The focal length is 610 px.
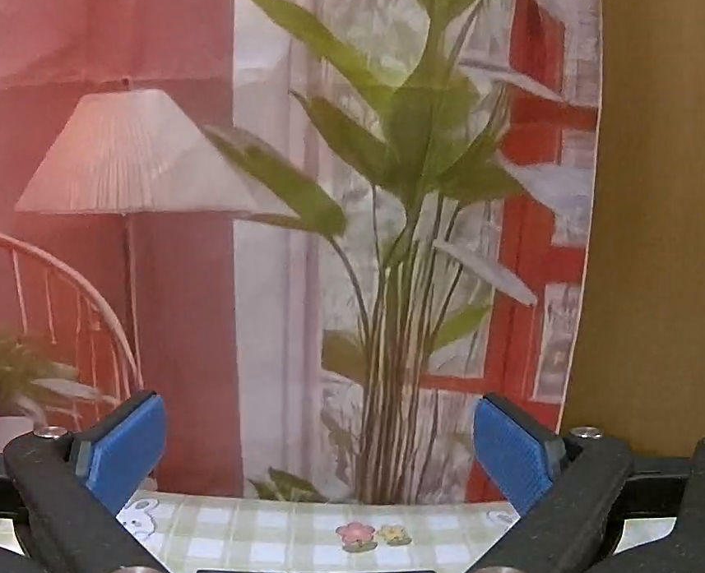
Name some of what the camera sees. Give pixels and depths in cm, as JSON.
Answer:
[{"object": "wooden panel", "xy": [673, 110], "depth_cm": 57.8}, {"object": "green checked tablecloth", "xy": [294, 531], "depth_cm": 62.5}]

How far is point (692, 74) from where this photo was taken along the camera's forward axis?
56.5 cm

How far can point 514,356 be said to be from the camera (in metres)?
0.626

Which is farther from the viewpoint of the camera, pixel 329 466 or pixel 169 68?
pixel 329 466

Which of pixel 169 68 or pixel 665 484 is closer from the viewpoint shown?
pixel 665 484

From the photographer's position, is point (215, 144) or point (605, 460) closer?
point (605, 460)

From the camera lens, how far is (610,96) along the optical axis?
0.585 metres

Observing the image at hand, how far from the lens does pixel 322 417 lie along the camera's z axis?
641 mm

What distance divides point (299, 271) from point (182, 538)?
310mm

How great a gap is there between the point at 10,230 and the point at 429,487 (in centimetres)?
53.0

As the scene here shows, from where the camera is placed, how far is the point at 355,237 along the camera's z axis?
1.867ft

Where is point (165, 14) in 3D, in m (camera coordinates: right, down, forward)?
(-0.167, -0.243, 0.493)

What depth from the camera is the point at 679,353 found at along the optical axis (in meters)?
0.643

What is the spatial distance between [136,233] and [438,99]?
30.6cm

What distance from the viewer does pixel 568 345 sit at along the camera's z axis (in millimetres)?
627

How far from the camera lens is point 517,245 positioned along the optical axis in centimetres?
58.4

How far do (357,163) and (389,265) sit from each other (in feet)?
0.337

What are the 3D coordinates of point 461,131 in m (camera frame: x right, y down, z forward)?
(0.100, -0.139, 0.541)
